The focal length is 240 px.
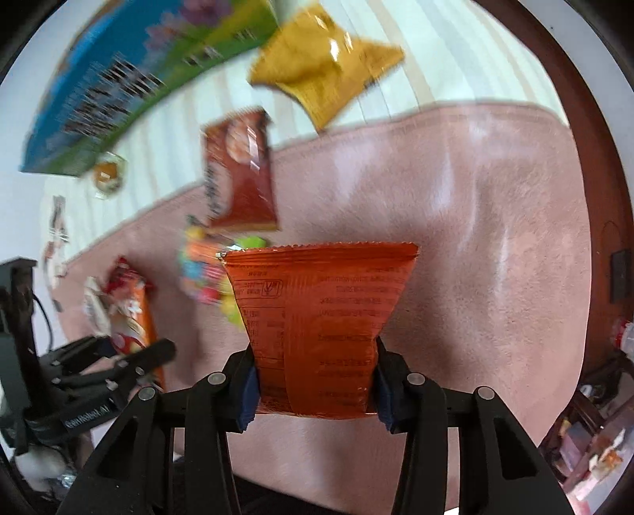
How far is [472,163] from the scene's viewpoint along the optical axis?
12.0 cm

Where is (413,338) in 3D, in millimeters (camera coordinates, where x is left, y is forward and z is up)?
(-67, 153, -48)

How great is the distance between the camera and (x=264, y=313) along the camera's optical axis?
0.084 m

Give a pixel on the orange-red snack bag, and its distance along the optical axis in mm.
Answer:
(321, 317), 81 mm

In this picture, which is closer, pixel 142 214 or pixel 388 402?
pixel 388 402

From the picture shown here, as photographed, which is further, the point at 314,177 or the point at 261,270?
the point at 314,177

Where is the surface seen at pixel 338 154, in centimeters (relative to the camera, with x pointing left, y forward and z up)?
(-1.7, 15.1, 7.4)

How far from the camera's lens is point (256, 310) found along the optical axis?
0.279ft

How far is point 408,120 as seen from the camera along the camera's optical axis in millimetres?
129

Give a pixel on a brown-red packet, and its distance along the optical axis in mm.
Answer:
(242, 170), 166 mm

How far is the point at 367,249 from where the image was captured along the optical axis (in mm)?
78

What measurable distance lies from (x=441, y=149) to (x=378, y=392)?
0.138 meters

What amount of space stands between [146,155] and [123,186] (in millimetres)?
58

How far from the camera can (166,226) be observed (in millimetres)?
209

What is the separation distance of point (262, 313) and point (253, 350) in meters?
0.016

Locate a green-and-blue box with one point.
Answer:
(131, 87)

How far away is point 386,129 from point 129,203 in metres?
0.272

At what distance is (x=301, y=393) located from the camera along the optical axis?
0.084 m

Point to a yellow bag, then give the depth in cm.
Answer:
(325, 67), 12.5 cm

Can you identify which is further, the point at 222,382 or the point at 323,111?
the point at 323,111

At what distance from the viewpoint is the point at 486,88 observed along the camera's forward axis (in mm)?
104
